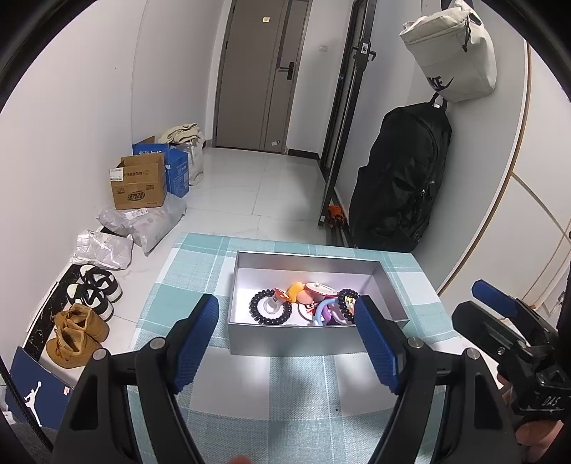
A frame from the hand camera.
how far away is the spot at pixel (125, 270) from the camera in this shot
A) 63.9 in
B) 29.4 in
B
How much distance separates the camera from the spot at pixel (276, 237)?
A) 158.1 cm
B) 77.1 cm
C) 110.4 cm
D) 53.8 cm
C
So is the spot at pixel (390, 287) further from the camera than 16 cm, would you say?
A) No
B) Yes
B
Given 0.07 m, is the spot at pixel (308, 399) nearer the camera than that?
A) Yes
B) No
B
